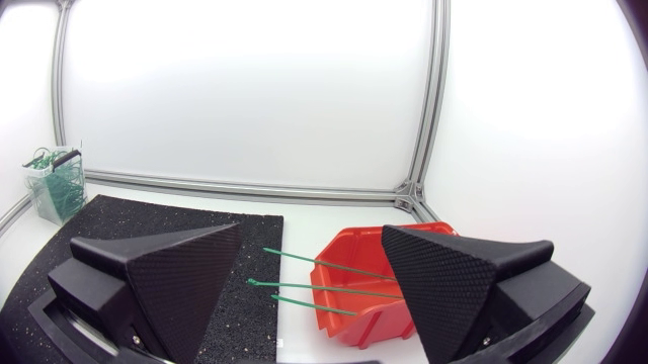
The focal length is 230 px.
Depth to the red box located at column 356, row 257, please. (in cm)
About 34 centimetres.
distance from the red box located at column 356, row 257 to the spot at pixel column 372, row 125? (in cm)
Just about 37 centimetres.
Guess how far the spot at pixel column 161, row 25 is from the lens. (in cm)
The spot at pixel column 161, row 25 sits about 44 centimetres away.
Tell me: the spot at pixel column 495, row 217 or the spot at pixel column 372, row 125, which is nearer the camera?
It looks like the spot at pixel column 495, row 217 is nearer.
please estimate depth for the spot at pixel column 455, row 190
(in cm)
Roughly 48 centimetres.
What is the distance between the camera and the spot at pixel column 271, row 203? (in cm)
Depth: 61 centimetres.
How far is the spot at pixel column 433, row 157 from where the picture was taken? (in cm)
That's 58 centimetres.
